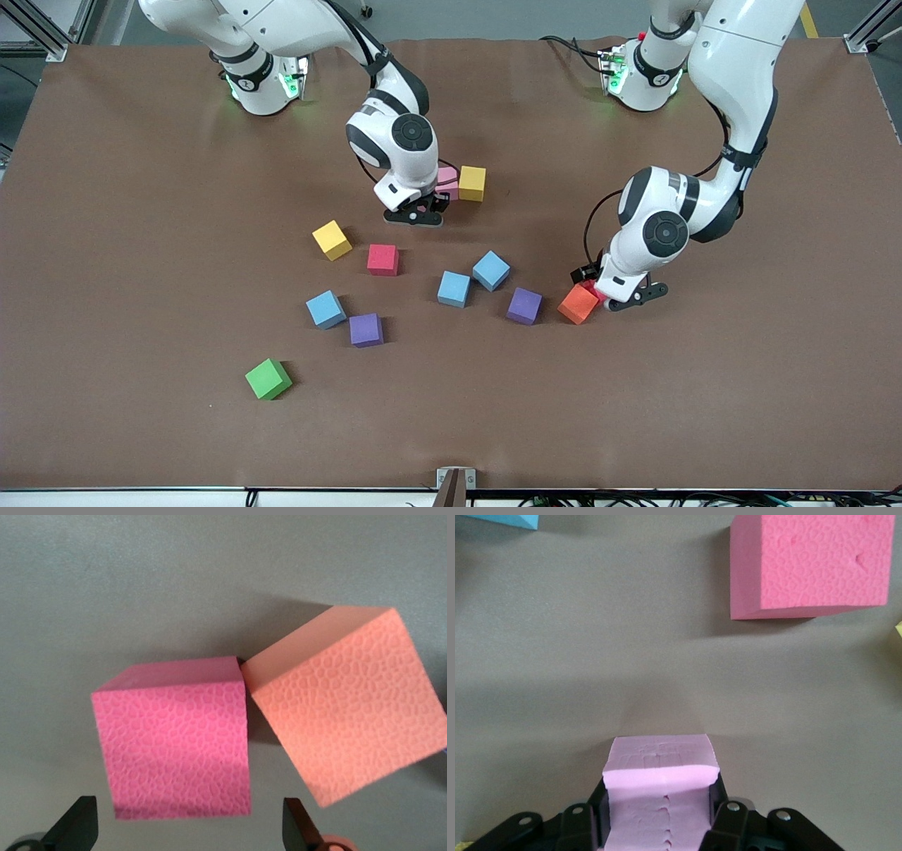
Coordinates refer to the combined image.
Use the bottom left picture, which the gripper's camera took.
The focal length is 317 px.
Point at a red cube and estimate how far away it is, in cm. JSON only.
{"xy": [178, 740], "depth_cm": 12.6}
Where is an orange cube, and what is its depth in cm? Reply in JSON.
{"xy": [349, 712], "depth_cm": 12.0}
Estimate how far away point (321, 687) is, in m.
0.118
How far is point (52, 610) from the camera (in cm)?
17.5
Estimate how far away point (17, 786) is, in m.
0.208
